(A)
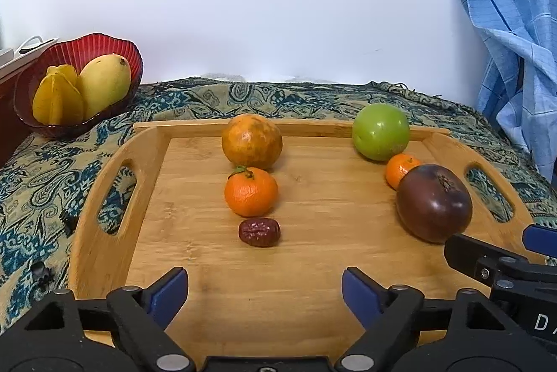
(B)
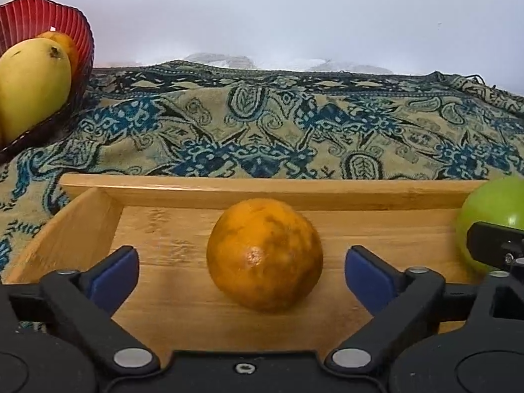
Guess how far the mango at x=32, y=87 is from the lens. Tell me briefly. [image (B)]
10.7 inches.
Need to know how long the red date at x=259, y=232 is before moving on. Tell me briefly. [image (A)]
around 1.1 inches
